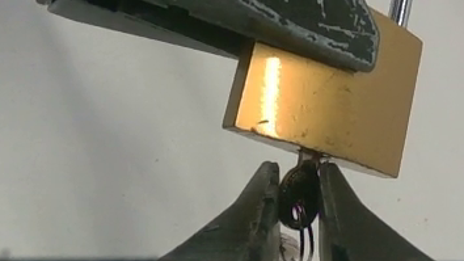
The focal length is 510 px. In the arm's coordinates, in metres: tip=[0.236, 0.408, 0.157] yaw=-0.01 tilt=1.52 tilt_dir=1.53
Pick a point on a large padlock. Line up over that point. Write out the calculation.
Large padlock: pixel (295, 102)
Spot straight below the gripper: (299, 174)
Offset right in the image ≈ -0.014 m
Offset up in the image ≈ 0.006 m
Image right, in the arm's axes = (cos(yaw), sin(yaw)) = (cos(-0.01), sin(-0.01)) = (1.000, -0.010)
Image up, in the arm's axes = (-sin(yaw), cos(yaw)) = (0.010, 1.000)
Move = offset right × image right + offset up × image up = -0.014 × (1.000, -0.010) + 0.006 × (0.010, 1.000) = (-0.014, 0.006) m
New position = tip + move = (0.236, 0.408) + (-0.014, 0.006) = (0.222, 0.414) m
Distance to move = √((-0.014)² + 0.006²) = 0.015 m
Lined up before the move (within 0.02 m)? 0.015 < 0.02, so yes
